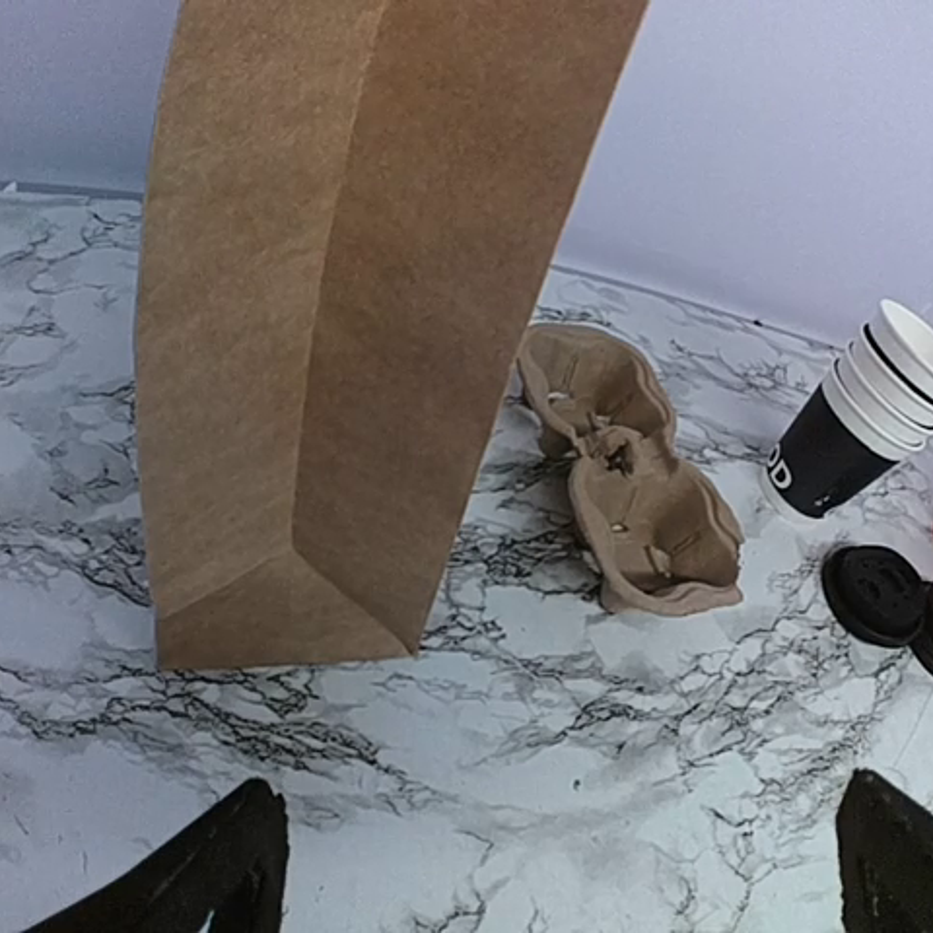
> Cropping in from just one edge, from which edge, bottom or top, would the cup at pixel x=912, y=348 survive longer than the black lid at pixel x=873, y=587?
bottom
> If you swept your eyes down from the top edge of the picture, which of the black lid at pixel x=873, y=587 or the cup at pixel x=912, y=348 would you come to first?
the cup
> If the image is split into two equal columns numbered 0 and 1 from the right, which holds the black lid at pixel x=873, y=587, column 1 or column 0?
column 0
